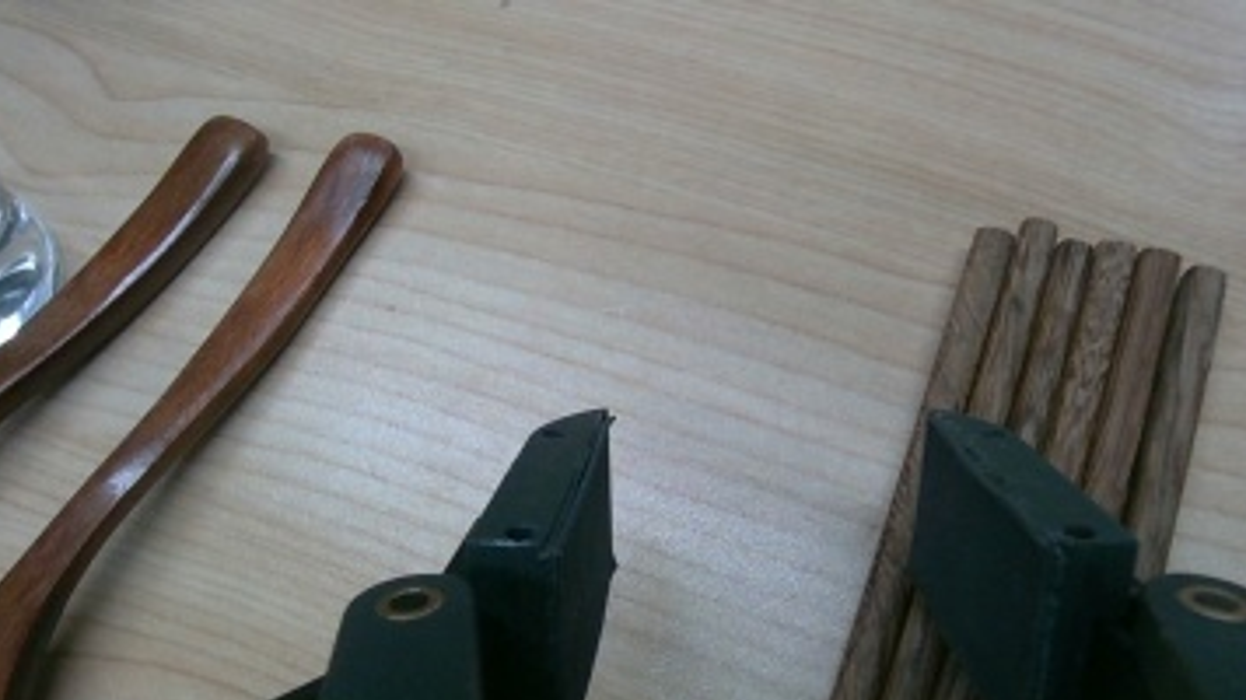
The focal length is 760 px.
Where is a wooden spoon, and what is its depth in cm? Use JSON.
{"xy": [190, 201], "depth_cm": 15.5}
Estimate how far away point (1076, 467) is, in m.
0.119
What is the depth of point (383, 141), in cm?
15.7
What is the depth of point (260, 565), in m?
0.130
